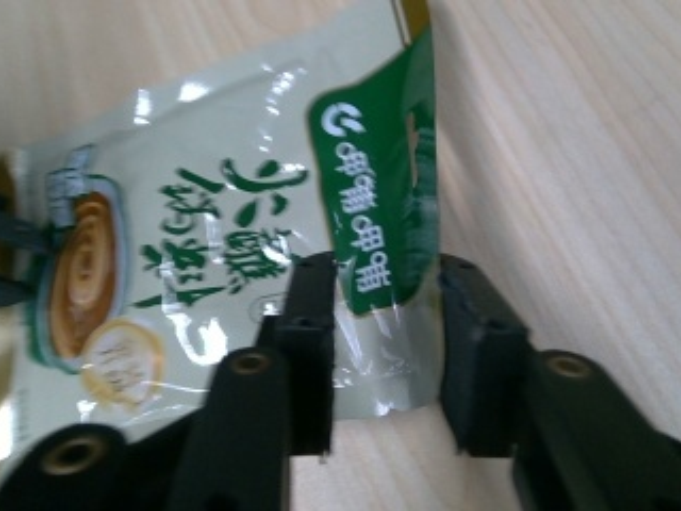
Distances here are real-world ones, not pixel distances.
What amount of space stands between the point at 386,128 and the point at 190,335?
0.09 meters

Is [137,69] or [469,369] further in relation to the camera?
[137,69]

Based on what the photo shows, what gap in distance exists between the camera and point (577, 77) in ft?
0.46

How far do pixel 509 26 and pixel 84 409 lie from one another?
184 mm

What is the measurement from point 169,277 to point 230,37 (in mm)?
99

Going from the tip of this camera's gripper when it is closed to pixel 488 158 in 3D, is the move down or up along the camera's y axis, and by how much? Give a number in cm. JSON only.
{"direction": "up", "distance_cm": 3.6}

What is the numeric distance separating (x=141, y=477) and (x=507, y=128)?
13.2 centimetres

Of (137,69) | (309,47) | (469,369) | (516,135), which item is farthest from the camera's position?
(137,69)

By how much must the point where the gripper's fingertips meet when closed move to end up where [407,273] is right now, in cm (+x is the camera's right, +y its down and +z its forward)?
(1.0, -0.2, 1.1)

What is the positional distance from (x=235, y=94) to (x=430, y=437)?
13.4cm

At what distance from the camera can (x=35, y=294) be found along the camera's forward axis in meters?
0.16

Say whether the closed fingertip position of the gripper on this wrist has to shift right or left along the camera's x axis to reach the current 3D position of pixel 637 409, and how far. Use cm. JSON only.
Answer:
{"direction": "right", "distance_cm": 3.1}

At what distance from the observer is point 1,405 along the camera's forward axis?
16.3cm

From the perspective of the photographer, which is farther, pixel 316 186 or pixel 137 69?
pixel 137 69

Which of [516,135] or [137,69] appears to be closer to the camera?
[516,135]

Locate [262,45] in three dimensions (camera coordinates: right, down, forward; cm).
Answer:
(-2.9, -8.0, 17.5)

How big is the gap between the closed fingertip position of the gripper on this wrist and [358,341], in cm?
3.3

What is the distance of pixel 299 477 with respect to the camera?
0.444 feet

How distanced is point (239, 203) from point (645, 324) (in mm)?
121

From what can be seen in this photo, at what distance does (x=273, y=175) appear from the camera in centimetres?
15.0

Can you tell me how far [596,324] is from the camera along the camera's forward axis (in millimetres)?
123

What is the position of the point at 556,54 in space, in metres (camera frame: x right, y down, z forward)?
(0.067, -0.062, 0.143)

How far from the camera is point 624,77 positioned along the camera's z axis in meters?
0.14

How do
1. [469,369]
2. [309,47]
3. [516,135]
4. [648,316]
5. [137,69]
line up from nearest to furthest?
[469,369]
[648,316]
[516,135]
[309,47]
[137,69]

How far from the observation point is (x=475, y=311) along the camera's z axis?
0.08 m

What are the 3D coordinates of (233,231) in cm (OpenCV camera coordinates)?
(-3.4, -0.8, 14.7)

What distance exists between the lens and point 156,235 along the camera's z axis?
0.495 feet
